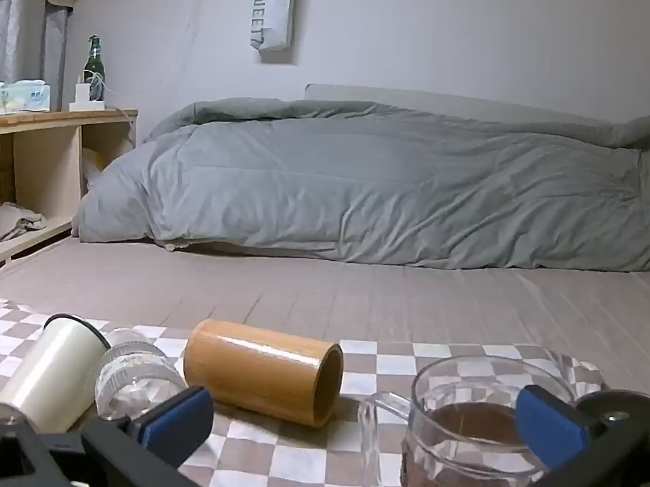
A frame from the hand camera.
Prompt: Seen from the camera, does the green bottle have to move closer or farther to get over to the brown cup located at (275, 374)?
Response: closer

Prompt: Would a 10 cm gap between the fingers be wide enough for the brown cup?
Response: yes

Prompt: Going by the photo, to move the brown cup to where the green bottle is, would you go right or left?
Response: left

